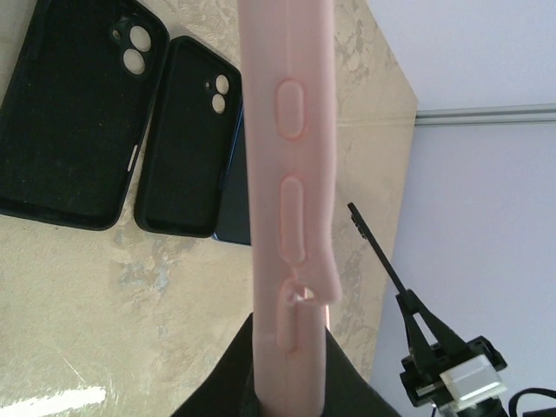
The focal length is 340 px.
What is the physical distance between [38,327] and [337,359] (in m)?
0.21

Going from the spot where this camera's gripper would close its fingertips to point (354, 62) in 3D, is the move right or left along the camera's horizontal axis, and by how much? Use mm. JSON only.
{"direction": "right", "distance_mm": 110}

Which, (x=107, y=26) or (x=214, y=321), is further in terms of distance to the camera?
(x=214, y=321)

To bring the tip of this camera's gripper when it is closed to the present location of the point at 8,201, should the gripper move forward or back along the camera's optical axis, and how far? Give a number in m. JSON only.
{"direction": "forward", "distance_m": 0.086}

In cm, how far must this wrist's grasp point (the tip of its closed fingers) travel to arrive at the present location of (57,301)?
18.3

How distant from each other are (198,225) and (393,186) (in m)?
0.51

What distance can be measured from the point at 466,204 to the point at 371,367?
40.9cm

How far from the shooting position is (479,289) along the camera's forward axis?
690 millimetres

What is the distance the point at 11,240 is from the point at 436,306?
0.75 m

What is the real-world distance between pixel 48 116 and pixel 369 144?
18.84 inches

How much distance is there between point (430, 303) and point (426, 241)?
0.449 ft

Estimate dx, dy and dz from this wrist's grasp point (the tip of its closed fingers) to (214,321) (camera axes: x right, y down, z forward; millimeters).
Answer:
(-63, 73, 228)

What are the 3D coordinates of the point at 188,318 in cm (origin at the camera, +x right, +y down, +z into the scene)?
(-7.9, 9.6, 29.8)

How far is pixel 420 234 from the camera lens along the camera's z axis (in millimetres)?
772

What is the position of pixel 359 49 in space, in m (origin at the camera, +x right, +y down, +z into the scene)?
(0.119, -0.238, 0.504)

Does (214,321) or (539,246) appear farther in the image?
(539,246)

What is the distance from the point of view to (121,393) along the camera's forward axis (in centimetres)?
25.3

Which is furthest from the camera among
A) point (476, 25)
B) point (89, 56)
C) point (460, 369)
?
point (476, 25)

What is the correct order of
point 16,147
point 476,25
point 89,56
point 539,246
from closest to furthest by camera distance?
point 16,147 → point 89,56 → point 476,25 → point 539,246

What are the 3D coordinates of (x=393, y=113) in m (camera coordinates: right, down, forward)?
(0.218, -0.184, 0.648)

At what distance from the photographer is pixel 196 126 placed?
10.92 inches

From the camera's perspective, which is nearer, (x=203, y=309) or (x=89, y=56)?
(x=89, y=56)

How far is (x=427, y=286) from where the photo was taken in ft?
2.44

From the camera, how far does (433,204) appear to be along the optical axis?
77.2 cm

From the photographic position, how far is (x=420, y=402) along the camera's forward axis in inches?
13.06

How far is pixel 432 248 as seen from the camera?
75.4 centimetres

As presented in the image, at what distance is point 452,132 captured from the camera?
78.1 cm
